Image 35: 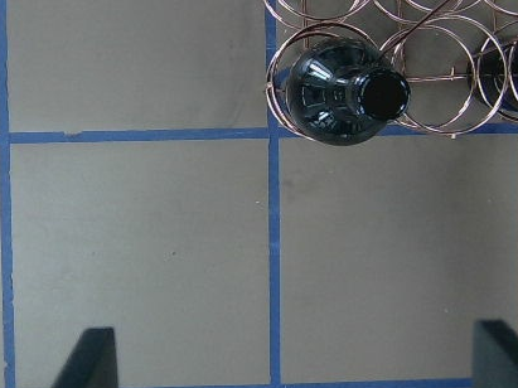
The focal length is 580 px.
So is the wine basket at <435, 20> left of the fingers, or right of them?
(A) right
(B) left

A

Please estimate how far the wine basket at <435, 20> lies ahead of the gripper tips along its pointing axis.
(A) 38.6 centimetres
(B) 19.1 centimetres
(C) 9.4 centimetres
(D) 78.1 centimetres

A

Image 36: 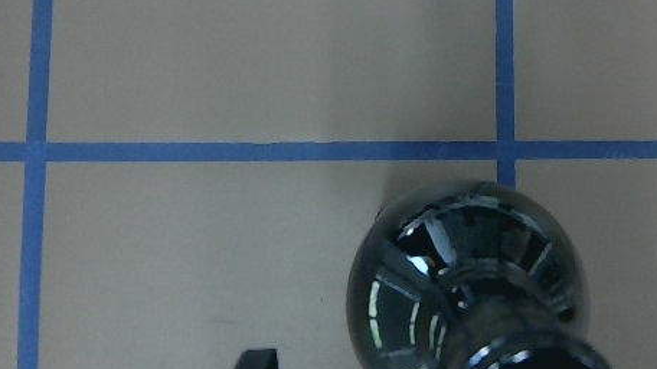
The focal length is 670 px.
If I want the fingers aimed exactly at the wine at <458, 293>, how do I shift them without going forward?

0.5 centimetres left; 1.8 centimetres up.

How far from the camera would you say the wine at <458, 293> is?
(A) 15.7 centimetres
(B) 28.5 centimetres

A

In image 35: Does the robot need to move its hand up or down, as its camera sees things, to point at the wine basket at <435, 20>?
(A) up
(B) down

A

